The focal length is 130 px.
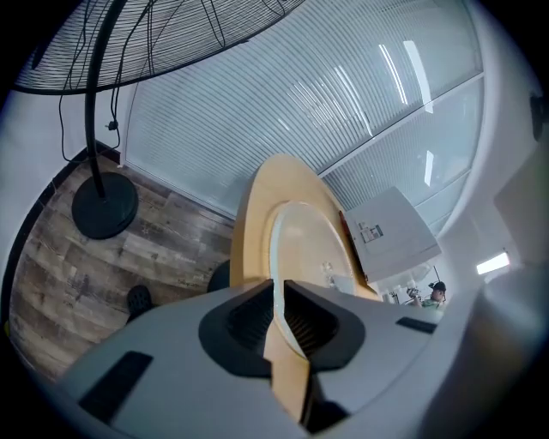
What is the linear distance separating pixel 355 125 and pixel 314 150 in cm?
25.5

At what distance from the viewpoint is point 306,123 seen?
1.701 feet

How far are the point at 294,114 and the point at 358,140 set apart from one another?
1.245ft

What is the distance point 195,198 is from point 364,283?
40.33 inches

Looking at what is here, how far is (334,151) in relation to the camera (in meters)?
0.633

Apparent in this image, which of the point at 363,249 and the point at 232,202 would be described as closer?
the point at 363,249

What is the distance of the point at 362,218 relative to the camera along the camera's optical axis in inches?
16.91

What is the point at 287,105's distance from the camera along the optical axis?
1.489 feet

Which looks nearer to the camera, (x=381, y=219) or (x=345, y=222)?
(x=381, y=219)

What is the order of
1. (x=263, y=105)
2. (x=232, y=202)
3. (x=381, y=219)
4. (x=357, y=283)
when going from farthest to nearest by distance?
(x=232, y=202) → (x=263, y=105) → (x=381, y=219) → (x=357, y=283)

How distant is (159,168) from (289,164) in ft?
2.716

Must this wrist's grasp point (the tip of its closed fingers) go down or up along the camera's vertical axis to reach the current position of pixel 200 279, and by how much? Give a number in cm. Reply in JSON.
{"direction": "down", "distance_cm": 29.4}

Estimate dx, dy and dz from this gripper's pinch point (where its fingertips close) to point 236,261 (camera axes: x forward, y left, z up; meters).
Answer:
(0.000, 0.043, 0.015)

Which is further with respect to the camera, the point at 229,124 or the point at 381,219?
the point at 229,124

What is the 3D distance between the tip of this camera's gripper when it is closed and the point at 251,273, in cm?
3.2

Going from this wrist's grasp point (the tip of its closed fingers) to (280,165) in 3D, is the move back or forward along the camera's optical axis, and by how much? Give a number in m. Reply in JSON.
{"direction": "forward", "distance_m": 0.173}

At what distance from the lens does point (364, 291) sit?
337mm

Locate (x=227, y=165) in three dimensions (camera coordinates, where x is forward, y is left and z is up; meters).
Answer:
(0.677, 0.271, 0.301)

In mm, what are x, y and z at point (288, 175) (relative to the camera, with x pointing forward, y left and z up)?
(294, -30, 103)

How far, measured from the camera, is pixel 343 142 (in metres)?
0.590

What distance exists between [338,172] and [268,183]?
27.29 inches

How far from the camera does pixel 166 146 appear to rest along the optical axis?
52.2cm

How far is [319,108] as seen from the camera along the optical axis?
461 millimetres

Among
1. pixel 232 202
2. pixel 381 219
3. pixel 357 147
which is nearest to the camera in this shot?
pixel 381 219

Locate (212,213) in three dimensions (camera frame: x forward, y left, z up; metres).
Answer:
(0.897, 0.467, 0.044)

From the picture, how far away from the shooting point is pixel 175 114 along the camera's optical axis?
402 mm

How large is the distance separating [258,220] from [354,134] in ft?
2.433
